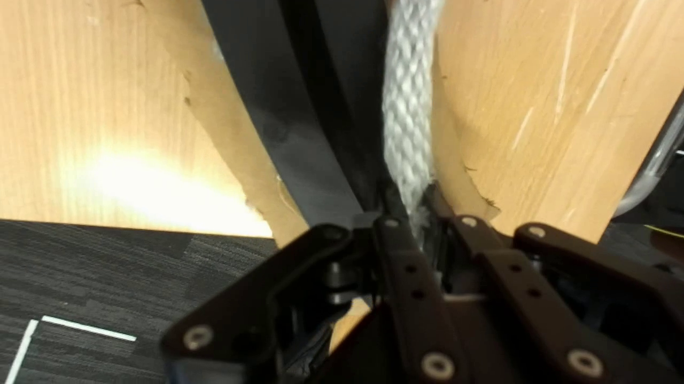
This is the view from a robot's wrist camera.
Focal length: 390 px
Question: Report the depth value at the surface at x=227, y=311. Reply in plain English.
Answer: About 3.5 inches from the camera.

Question: Does the camera see the surface at x=640, y=34 from a shorter distance than the surface at x=377, y=65? Yes or no?
Answer: No

Question: Tell me if the surface at x=559, y=233 is farther away than the surface at x=217, y=95. Yes or no?
Answer: No

Question: Camera-to-surface at x=92, y=135 range? Reply in plain English.
Answer: Depth: 8.5 inches.

Question: How far off is the surface at x=359, y=199 from whoever took this picture? Reply in plain English.
Answer: It's about 7.1 inches away.

Question: Estimate how far the surface at x=227, y=311 lies from the surface at x=359, y=199 in the physical scene. Reply in plain English.
Answer: Roughly 3.9 inches in a straight line.

